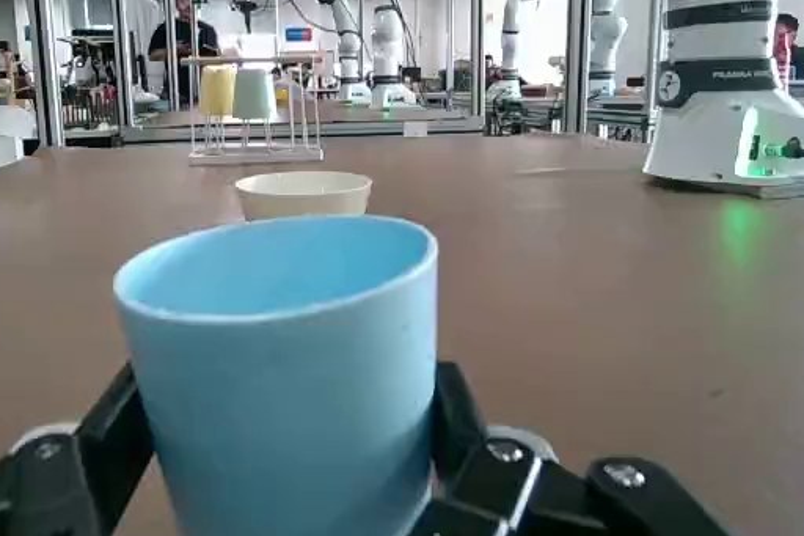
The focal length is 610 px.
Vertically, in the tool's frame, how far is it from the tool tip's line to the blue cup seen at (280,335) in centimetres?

3.2 up

